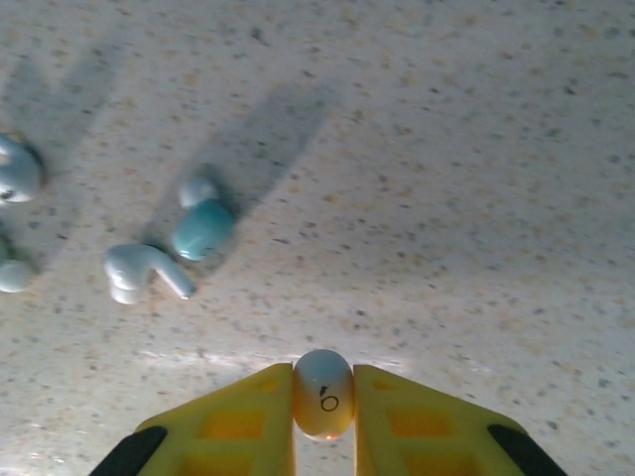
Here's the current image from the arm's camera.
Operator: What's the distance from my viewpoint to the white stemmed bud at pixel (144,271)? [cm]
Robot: 13.6
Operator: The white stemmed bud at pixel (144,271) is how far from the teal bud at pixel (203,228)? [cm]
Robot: 3.0
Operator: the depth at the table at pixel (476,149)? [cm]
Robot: 12.3
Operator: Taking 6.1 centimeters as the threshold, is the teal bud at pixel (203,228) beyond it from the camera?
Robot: Yes
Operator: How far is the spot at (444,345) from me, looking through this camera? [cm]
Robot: 13.7
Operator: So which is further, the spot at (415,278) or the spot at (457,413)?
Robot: spot at (415,278)
